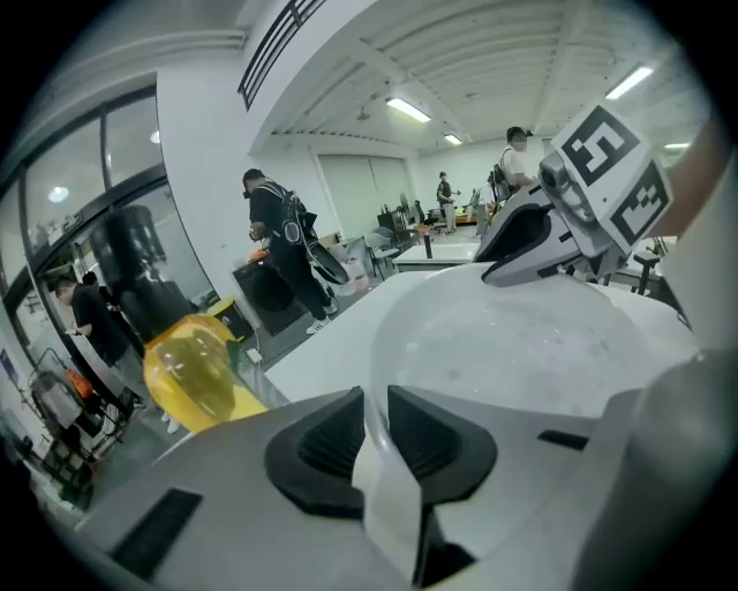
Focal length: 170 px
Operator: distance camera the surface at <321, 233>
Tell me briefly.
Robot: Roughly 9.7 ft from the viewpoint.
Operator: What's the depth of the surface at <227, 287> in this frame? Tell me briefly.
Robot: Depth: 6.6 ft.
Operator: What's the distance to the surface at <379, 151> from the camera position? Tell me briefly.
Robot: Depth: 11.6 ft.
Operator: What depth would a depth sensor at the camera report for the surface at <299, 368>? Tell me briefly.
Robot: Roughly 0.7 ft from the viewpoint.
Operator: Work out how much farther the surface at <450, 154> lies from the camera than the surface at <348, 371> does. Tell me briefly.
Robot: The surface at <450, 154> is 12.3 ft farther back.
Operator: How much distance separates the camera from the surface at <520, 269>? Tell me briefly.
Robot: 0.4 ft from the camera.
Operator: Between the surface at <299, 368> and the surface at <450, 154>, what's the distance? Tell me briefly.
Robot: Straight line: 20.3 ft.
